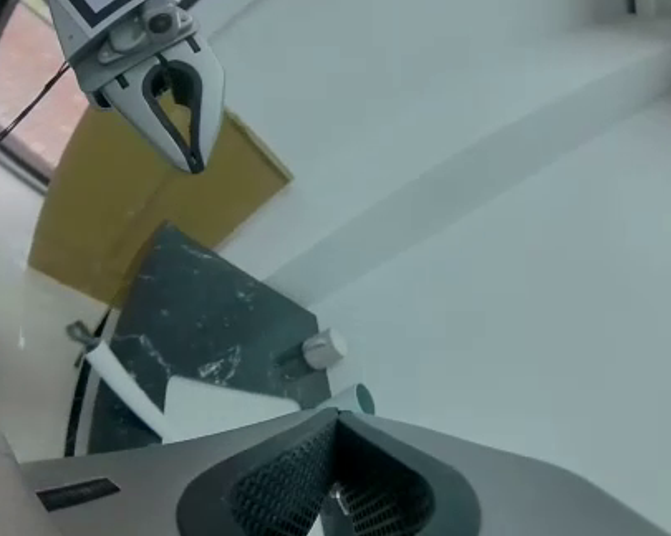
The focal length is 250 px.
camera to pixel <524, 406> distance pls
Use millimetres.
413 mm.

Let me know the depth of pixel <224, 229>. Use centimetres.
98.1 cm.

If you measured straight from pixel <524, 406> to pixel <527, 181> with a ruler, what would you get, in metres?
0.655 m.

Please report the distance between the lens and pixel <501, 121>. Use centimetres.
57.4 cm.

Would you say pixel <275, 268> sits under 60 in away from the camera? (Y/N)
Y.

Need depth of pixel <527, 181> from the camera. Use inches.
25.9 in.

